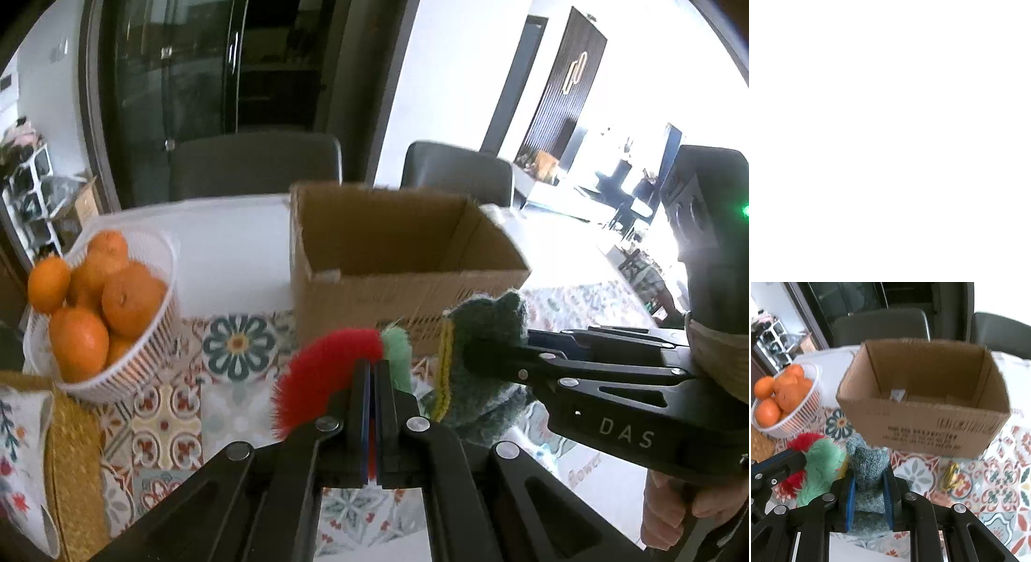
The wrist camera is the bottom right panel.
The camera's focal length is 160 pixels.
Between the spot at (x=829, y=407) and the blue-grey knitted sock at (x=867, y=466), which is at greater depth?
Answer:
The spot at (x=829, y=407).
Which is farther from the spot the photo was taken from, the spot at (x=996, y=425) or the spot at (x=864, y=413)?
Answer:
The spot at (x=864, y=413).
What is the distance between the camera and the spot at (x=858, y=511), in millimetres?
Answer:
99 mm.
